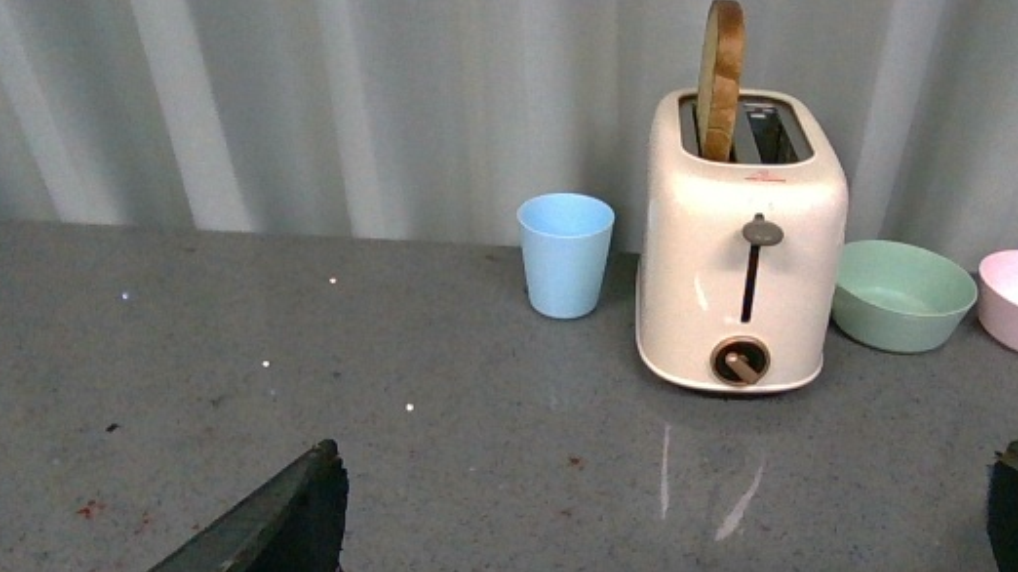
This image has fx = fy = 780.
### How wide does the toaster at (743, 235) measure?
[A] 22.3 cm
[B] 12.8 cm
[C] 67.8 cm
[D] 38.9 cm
B

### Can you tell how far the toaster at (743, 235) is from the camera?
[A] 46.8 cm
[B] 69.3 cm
A

